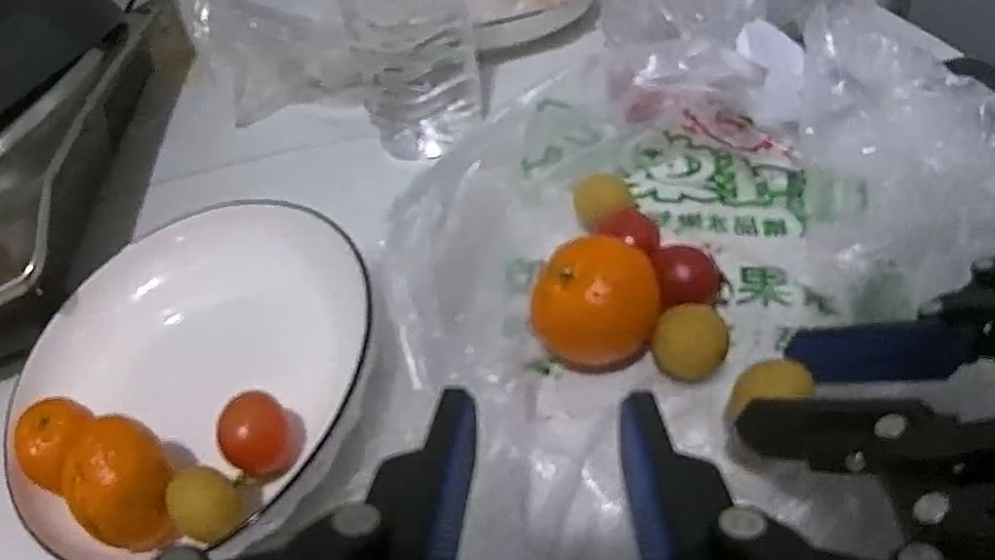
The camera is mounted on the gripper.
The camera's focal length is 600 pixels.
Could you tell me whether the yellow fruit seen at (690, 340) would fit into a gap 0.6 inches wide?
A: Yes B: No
B
